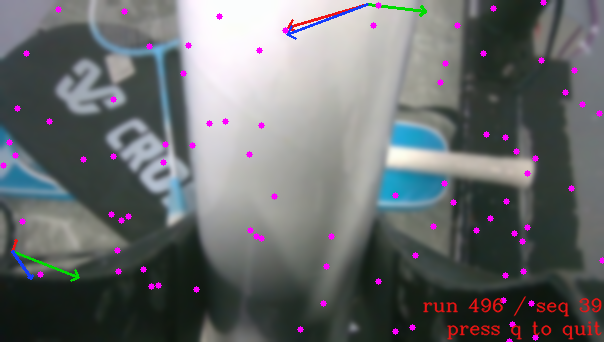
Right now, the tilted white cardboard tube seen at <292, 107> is 3 inches from the gripper tips.
